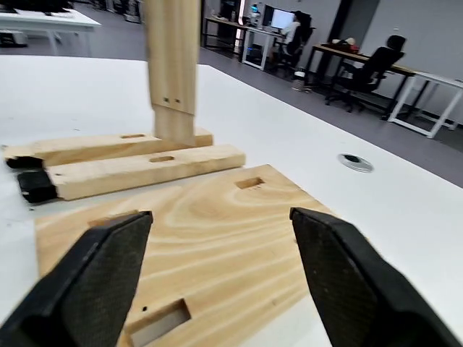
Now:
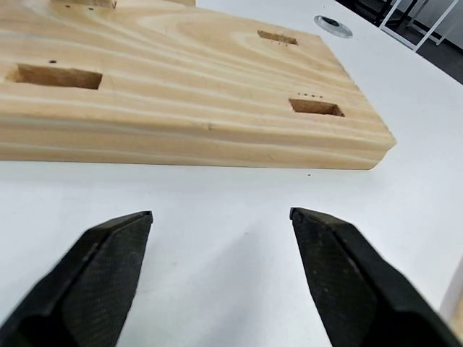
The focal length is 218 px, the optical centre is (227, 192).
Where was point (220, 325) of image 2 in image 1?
out of view
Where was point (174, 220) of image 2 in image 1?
out of view
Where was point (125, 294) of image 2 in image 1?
on the gripper
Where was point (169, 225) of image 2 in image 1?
out of view
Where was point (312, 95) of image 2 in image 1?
hidden
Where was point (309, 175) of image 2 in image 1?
hidden
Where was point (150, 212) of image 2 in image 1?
on the gripper
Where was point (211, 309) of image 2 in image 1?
out of view
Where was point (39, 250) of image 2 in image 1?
out of view
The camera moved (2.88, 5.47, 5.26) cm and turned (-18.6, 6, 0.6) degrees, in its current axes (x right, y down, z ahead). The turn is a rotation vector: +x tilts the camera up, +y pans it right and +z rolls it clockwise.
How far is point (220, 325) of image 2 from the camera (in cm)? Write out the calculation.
Match in image 1: out of view, so can't triangulate
Depth by eye ≈ 9.4 cm
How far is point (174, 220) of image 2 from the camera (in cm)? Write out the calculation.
Match in image 1: out of view, so can't triangulate
Depth by eye ≈ 11.5 cm
